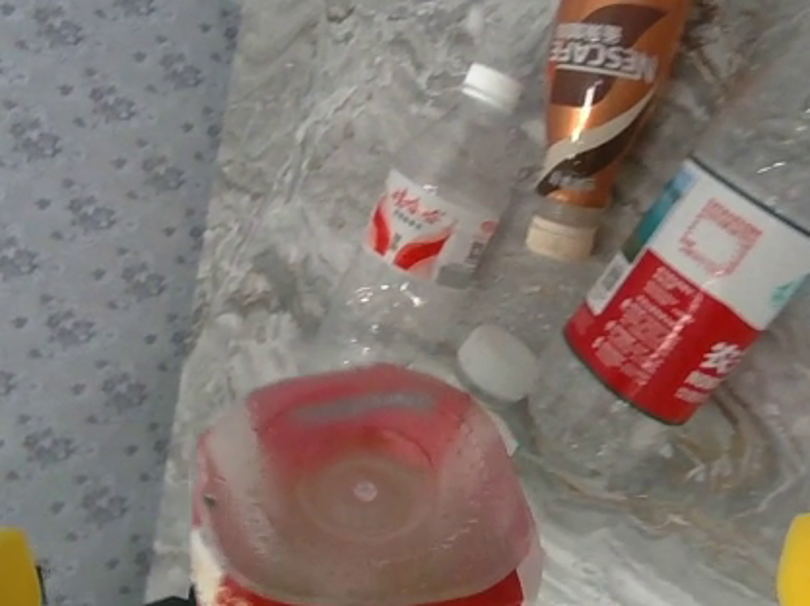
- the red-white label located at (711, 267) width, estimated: 6 centimeters
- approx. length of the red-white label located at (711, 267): 9 centimeters
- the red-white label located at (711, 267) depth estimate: 28 centimeters
